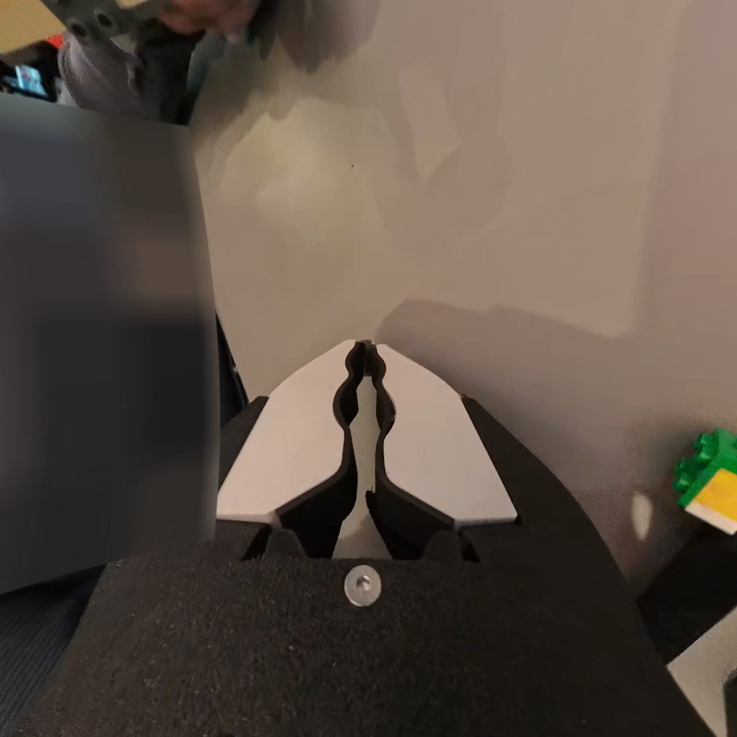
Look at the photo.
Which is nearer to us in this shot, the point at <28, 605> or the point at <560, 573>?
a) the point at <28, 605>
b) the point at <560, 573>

b

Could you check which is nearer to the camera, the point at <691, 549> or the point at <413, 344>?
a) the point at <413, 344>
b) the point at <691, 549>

b

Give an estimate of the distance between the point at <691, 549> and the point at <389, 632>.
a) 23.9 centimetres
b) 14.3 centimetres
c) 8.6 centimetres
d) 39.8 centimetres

c

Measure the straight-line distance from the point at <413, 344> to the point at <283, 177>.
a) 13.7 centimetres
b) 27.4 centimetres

a

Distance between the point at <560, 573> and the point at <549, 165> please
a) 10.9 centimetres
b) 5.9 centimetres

a

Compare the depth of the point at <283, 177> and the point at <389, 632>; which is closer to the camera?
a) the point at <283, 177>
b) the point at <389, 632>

b

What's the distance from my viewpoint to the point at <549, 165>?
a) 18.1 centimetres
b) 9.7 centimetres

b

